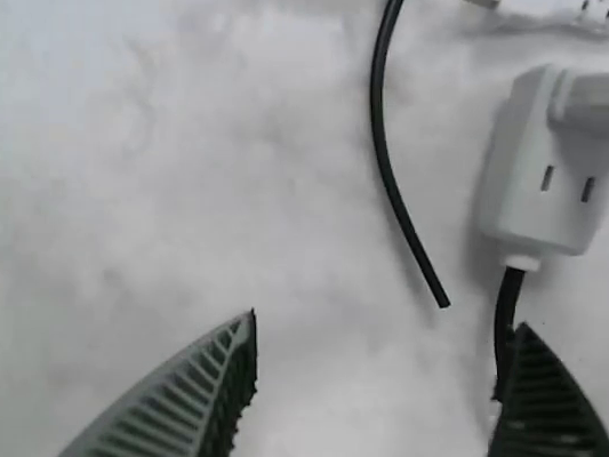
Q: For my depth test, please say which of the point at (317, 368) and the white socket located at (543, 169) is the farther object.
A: point at (317, 368)
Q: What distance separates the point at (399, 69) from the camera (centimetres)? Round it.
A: 15
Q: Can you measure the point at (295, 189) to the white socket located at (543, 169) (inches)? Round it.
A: 3
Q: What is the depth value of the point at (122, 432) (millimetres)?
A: 89
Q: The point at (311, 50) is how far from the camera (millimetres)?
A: 156
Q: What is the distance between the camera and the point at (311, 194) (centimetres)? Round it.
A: 16
